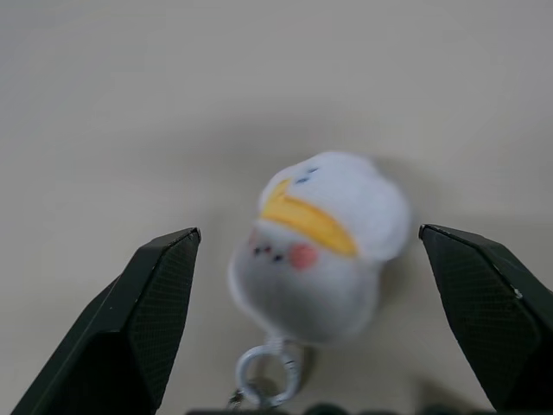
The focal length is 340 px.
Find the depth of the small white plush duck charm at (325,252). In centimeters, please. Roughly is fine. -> Around 10 centimeters.
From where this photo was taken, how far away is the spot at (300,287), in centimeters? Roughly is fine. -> Around 10 centimeters.
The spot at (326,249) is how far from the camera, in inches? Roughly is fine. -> Around 4 inches.
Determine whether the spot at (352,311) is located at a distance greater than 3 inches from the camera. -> Yes.
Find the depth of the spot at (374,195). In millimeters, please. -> Around 109 millimeters.
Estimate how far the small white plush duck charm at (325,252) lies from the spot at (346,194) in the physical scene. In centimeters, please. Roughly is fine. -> Around 2 centimeters.
